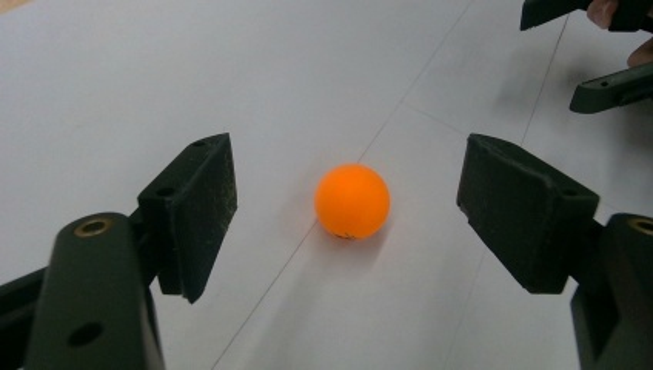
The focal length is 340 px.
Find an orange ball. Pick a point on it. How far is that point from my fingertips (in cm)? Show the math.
Where the fingertips would meet: pixel (341, 170), depth ≈ 10.8 cm
Orange ball: pixel (351, 195), depth ≈ 16.3 cm
Ahead = object depth - fingertip depth = 16.3 - 10.8 = 5.5 cm
Right of the fingertips ≈ 0.8 cm
Down from the fingertips ≈ 0.9 cm
Total distance = √(ahead² + right² + down²) = √(5.5² + 0.8² + 0.9²) = 5.6 cm
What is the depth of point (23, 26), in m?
0.251
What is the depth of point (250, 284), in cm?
16.9
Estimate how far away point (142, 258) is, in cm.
7.3
